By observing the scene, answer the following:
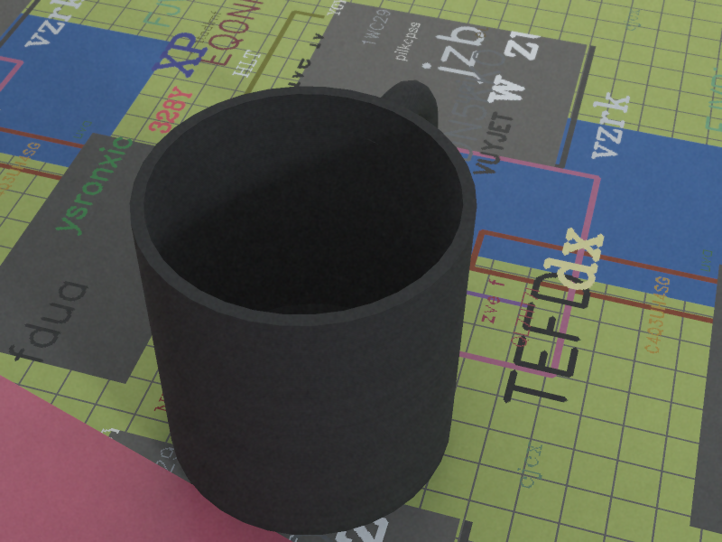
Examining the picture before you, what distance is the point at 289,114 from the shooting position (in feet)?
0.926

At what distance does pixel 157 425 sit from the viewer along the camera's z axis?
0.310m

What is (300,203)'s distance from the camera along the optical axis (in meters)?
0.305

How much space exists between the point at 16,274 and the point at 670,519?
199mm

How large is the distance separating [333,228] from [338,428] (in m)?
0.072

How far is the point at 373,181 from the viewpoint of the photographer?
0.294 metres

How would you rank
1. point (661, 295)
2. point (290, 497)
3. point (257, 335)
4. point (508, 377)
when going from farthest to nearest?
point (661, 295) → point (508, 377) → point (290, 497) → point (257, 335)

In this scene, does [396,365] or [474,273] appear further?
[474,273]

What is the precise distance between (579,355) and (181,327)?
0.429 feet

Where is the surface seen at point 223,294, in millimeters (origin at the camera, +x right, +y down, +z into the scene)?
(-38, 6, 316)

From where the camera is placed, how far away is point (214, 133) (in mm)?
276

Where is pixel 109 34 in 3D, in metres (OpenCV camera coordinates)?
(-0.093, -0.087, 0.428)

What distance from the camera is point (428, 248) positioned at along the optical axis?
293 mm

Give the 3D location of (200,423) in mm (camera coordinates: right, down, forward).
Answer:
(-37, 35, 267)

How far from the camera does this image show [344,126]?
0.932 feet

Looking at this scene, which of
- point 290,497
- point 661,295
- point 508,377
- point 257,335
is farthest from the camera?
point 661,295

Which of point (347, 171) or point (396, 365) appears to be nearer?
point (396, 365)

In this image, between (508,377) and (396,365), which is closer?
(396,365)

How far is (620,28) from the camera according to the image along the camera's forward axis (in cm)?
43.5

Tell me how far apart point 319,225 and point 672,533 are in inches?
4.72

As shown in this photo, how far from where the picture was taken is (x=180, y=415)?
10.85 inches

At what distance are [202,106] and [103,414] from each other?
5.17 inches

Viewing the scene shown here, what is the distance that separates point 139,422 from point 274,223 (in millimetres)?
64
